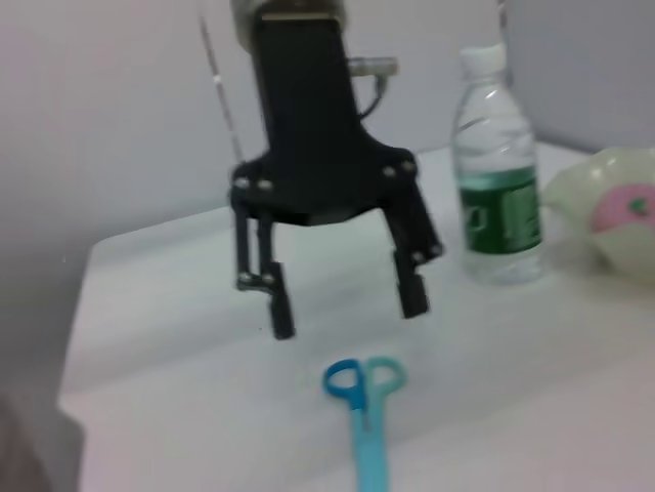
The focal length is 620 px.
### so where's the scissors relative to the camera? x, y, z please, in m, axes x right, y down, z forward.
(0.018, 0.090, 0.372)

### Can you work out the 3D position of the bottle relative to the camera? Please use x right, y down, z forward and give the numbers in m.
(0.113, -0.068, 0.439)

